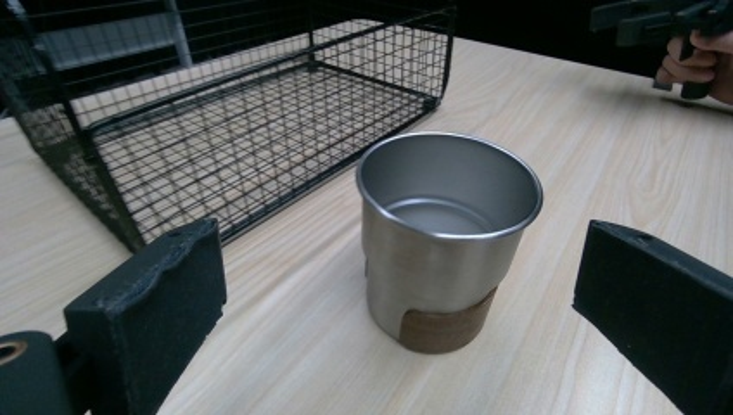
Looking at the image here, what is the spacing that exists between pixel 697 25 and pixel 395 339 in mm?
394

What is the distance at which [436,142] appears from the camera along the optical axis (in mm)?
191

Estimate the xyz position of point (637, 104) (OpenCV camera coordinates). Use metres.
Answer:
(0.317, -0.119, 0.431)

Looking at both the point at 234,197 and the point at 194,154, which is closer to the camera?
the point at 234,197

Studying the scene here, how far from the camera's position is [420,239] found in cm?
13.5

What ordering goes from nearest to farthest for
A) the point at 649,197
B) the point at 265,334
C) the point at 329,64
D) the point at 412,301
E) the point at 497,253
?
1. the point at 497,253
2. the point at 412,301
3. the point at 265,334
4. the point at 649,197
5. the point at 329,64

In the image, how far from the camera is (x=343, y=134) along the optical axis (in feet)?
1.181

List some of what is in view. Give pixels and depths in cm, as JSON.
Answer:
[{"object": "cup", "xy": [448, 236], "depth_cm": 13.0}]

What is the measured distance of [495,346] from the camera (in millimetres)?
189

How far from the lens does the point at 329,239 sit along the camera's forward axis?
0.248 meters

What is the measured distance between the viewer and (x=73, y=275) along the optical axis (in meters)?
0.220

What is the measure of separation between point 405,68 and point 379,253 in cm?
42.2

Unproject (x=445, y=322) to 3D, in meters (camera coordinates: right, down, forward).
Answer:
(0.036, 0.052, 0.167)

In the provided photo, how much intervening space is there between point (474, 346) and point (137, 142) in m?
0.330

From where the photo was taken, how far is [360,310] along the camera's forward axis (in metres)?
0.205

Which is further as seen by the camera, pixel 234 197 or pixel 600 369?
pixel 234 197

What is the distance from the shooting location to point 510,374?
0.178 meters

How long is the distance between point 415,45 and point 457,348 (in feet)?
1.750
